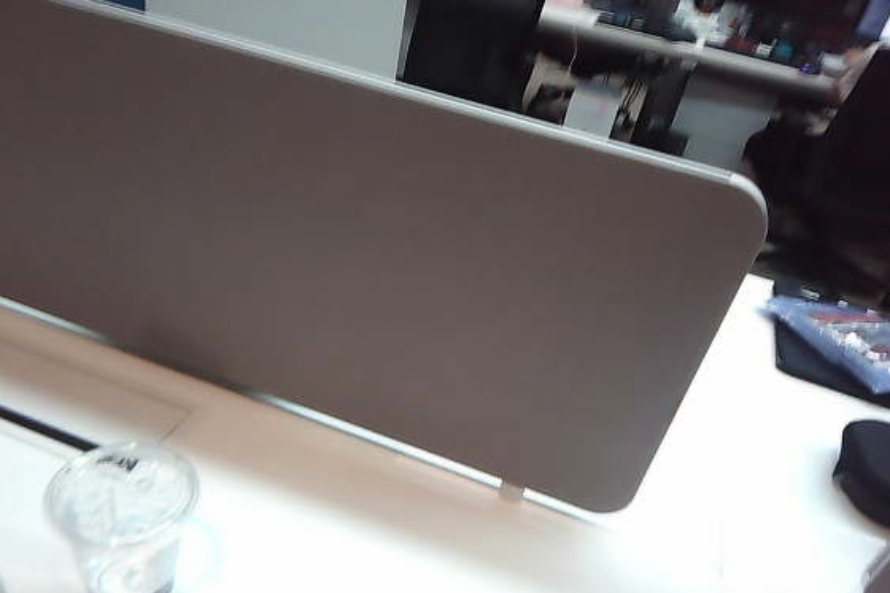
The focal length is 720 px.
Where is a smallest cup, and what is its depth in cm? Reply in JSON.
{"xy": [123, 527], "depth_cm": 46.4}
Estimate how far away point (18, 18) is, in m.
0.576
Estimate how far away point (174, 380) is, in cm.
75.1
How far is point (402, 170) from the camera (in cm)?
53.4
